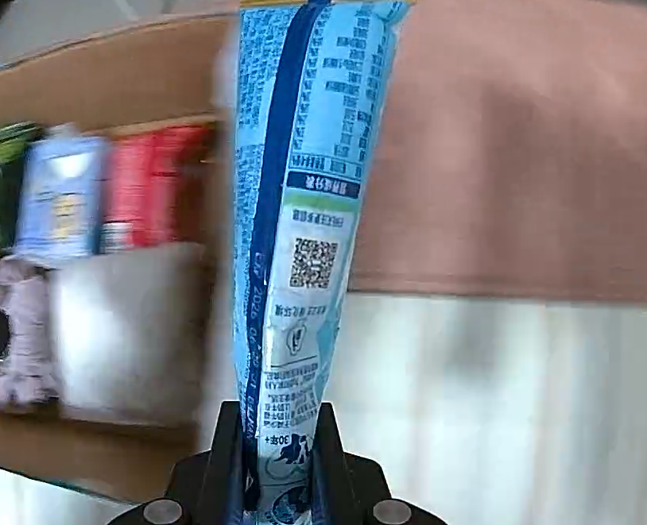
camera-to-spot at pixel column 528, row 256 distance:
0.309 meters
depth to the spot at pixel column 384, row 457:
0.305 meters
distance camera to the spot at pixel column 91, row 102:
0.307 meters
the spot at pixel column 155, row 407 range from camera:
0.280 meters
